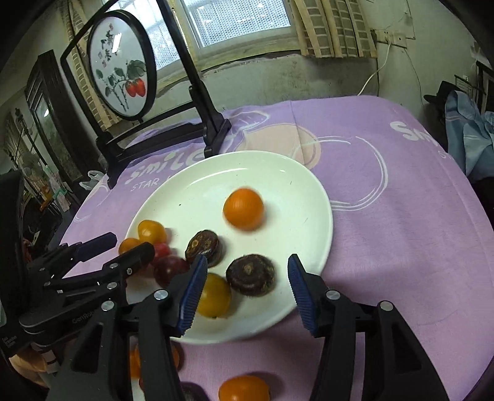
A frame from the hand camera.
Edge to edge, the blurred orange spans 4 centimetres.
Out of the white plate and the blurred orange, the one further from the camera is the white plate.
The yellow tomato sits 14 centimetres from the camera.
